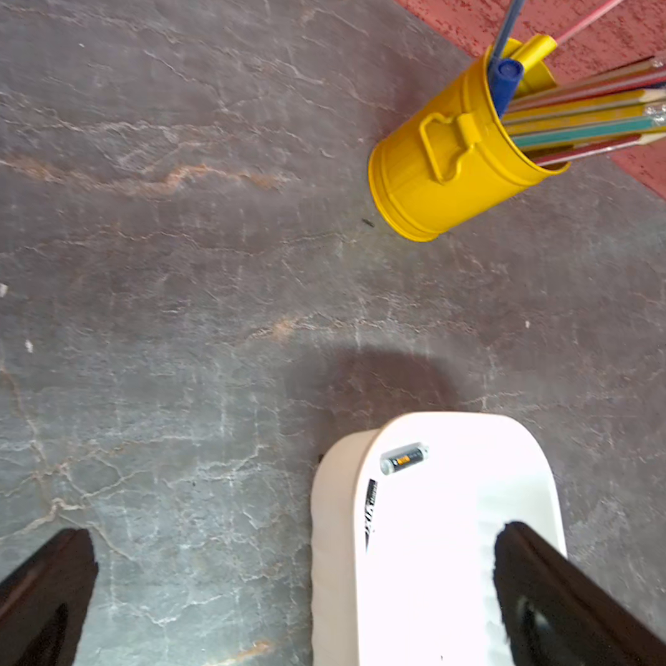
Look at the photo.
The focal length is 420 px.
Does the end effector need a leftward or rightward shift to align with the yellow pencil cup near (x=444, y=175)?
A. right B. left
A. right
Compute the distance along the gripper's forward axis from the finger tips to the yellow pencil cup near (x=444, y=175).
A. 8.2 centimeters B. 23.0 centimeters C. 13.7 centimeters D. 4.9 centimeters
B. 23.0 centimeters
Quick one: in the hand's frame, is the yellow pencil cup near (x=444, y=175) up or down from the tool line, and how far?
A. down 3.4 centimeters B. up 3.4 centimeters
B. up 3.4 centimeters
